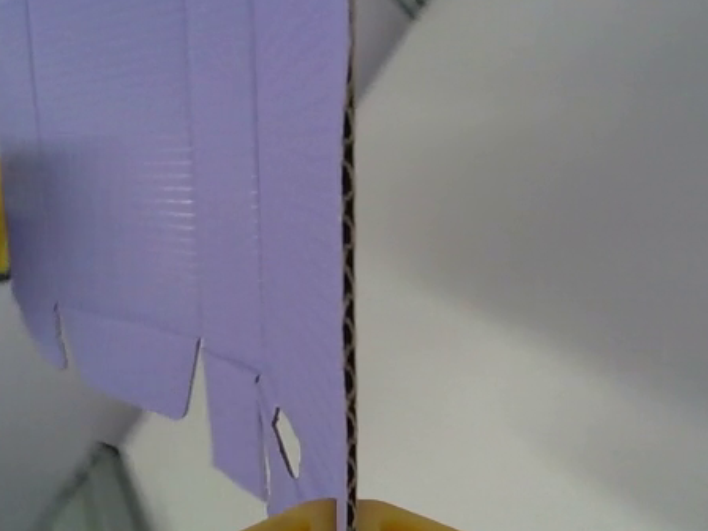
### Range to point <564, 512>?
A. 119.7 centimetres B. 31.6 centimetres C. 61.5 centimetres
B

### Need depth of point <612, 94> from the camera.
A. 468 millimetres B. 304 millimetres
A

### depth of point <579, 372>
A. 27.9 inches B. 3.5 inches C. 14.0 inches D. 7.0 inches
C

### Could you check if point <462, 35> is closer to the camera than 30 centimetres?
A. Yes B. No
B

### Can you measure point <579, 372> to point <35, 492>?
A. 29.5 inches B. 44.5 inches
A

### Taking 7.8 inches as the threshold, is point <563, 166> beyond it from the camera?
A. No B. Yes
B

